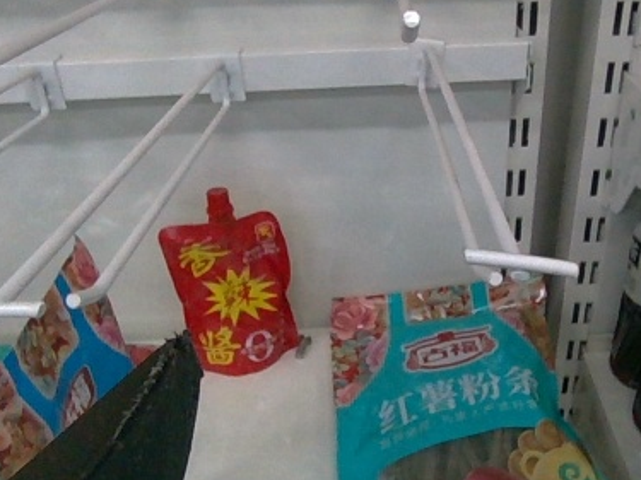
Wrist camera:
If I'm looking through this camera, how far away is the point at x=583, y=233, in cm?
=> 61 cm
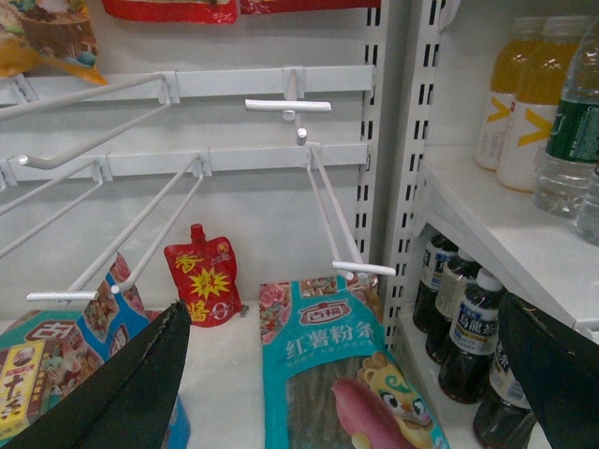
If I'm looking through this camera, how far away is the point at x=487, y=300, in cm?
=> 45 cm
